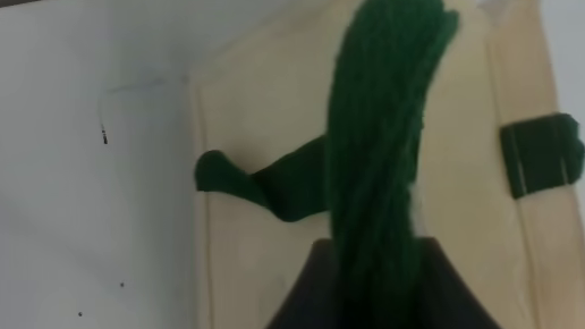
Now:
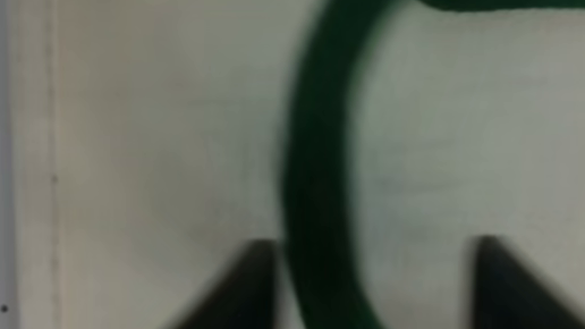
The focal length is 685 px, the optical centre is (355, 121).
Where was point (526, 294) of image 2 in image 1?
on the gripper
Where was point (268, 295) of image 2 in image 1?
on the gripper
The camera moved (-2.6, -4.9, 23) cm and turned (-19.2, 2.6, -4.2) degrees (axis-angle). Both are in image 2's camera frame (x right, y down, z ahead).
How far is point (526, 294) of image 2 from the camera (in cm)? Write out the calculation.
In image 1: it moves with the camera, so can't triangulate
Depth ≈ 9.9 cm
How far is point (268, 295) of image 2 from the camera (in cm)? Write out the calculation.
In image 1: it moves with the camera, so can't triangulate
Depth ≈ 10.3 cm
